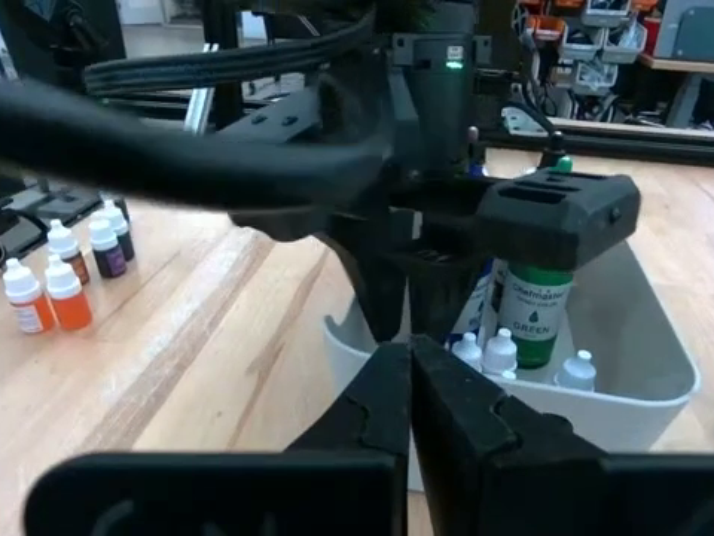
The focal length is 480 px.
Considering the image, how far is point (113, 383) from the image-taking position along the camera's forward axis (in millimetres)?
268

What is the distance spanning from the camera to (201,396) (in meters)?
0.262

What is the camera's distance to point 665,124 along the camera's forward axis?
7.305 ft

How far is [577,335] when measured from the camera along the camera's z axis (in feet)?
0.967

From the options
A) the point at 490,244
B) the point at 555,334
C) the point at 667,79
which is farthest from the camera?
the point at 667,79

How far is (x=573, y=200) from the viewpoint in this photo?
5.54 inches

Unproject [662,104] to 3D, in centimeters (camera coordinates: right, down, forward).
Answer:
(137.6, -73.2, 216.1)

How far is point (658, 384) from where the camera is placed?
0.190m

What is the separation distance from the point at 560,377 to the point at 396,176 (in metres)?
0.123

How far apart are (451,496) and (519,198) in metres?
0.099

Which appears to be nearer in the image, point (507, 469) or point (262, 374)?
point (507, 469)

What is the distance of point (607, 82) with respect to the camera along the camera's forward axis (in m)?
1.922

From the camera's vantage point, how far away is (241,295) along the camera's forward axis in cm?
34.4

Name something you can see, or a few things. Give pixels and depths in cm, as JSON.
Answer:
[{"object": "tray", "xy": [656, 371], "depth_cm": 19.5}, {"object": "green bottle", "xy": [534, 304], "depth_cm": 25.4}]

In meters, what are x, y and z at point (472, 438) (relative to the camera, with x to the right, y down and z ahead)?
(0.015, 0.022, 0.064)

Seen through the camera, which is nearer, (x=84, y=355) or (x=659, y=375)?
(x=659, y=375)

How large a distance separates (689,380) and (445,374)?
13.2 cm

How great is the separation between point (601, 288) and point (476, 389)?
9.04 inches
